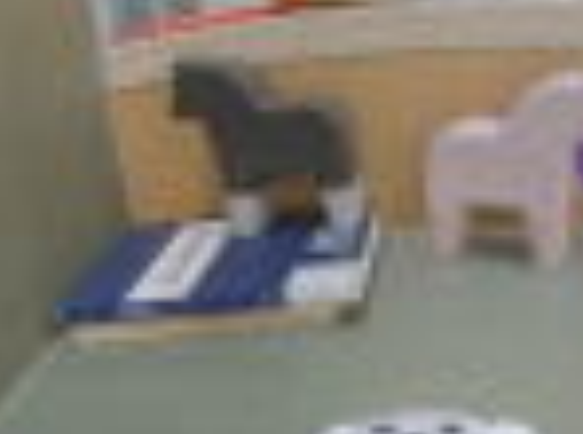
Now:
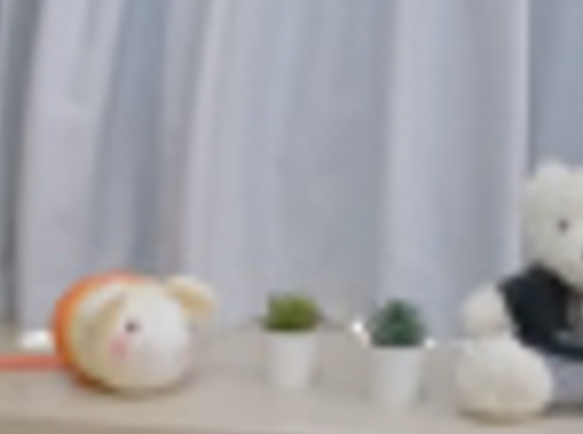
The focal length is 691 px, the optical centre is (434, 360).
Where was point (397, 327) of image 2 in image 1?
out of view
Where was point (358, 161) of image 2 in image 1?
out of view
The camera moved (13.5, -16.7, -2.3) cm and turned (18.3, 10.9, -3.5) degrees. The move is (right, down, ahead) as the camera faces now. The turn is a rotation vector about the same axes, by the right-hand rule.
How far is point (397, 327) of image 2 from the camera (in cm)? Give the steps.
In image 1: out of view, so can't triangulate
Depth by eye ≈ 64.3 cm
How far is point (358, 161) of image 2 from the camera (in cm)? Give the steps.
In image 1: out of view, so can't triangulate
Depth by eye ≈ 97.4 cm
